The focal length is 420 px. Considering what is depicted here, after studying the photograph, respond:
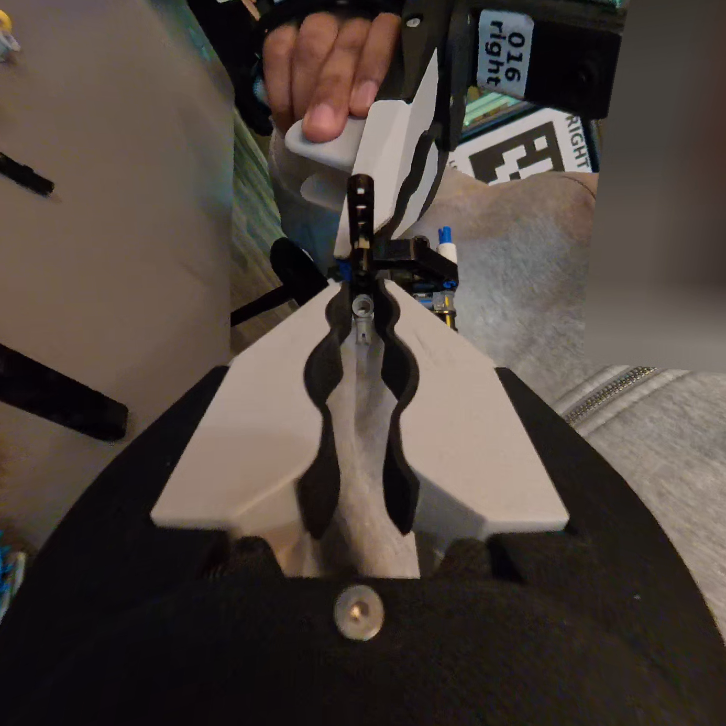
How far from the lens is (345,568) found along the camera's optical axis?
19.8cm

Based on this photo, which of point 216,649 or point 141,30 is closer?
point 216,649

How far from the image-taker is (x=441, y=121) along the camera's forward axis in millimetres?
204

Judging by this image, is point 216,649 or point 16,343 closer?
point 216,649

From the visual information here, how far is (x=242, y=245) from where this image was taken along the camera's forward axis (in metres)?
2.271

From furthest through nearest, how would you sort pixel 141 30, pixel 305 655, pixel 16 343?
1. pixel 141 30
2. pixel 16 343
3. pixel 305 655

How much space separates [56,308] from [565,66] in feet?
0.784

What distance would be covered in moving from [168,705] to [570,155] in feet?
2.808

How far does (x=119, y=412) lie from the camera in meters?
0.119

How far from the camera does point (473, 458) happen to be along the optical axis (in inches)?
2.98

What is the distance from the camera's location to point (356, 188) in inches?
5.21

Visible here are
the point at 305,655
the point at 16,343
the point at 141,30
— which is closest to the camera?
the point at 305,655

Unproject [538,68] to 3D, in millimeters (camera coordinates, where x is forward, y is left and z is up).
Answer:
(201, -90, 151)

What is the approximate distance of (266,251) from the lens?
2.634 metres

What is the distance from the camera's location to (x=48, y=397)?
101 millimetres

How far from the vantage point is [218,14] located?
1787 mm

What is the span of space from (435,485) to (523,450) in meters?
0.018

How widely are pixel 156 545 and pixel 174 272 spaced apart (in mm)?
155

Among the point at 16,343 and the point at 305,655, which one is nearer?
the point at 305,655

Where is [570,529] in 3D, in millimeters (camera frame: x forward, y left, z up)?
(66, -31, -25)

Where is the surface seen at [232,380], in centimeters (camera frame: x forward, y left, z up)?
(9.1, 2.8, -0.3)

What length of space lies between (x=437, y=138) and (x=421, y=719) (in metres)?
0.221

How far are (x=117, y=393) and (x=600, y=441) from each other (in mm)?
230
